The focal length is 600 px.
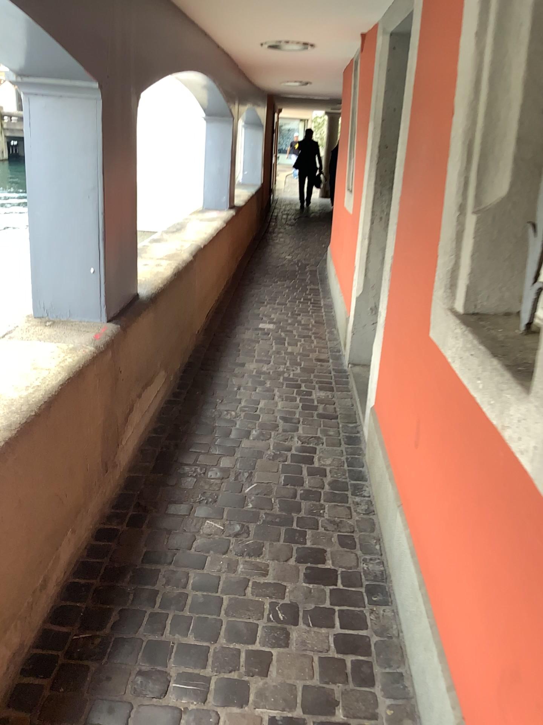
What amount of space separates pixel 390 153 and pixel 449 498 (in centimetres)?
230

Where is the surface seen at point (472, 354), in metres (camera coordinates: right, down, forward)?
(0.47, 0.00, 1.40)

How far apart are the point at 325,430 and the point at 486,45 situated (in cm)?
196

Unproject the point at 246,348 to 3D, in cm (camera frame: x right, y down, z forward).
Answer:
(-16, -4, 406)

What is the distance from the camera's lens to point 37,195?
2.22m

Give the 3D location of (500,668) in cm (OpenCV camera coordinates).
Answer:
(41, 55, 106)

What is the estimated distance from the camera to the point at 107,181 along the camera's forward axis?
2.25 meters

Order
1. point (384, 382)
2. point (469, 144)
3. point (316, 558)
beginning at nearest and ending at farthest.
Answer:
point (469, 144) < point (316, 558) < point (384, 382)

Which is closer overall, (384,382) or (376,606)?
(376,606)

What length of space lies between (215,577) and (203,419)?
3.79ft

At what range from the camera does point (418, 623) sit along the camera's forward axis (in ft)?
5.22

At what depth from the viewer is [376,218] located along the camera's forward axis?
11.6 ft

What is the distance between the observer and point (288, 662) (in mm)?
1668

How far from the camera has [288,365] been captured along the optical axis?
3.81 metres

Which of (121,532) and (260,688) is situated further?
(121,532)

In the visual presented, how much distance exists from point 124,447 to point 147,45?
1720mm

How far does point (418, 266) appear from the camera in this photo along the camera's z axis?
1980mm

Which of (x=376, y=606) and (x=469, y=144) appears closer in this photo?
(x=469, y=144)

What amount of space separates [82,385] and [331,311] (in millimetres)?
3103

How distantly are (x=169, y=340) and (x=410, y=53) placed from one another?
1.81m

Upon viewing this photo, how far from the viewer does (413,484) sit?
188 centimetres

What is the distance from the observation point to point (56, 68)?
184 cm

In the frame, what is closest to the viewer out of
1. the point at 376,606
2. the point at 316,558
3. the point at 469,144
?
the point at 469,144
